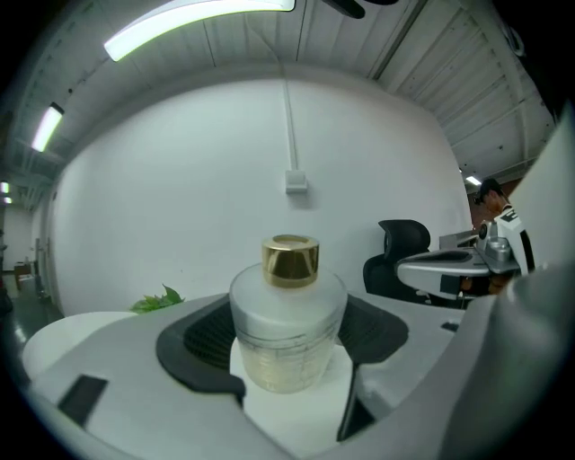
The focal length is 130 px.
Question: distance from camera to the point at (385, 128)? Tell me briefly.
Answer: Maybe 657 millimetres.

Question: What distance separates the point at (384, 154) from the camera? Tell me briefly.
Answer: About 628 millimetres.

Question: Compare the depth of the point at (390, 203) and the point at (374, 264). Which is farther? Answer in a sentence.
Answer: The farther one is the point at (390, 203).

